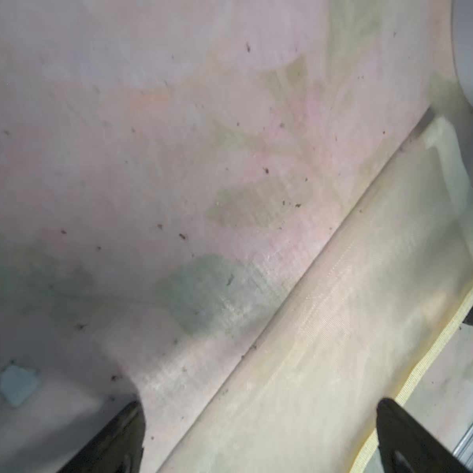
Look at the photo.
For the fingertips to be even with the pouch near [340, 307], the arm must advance 40 mm.
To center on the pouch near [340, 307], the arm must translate right.
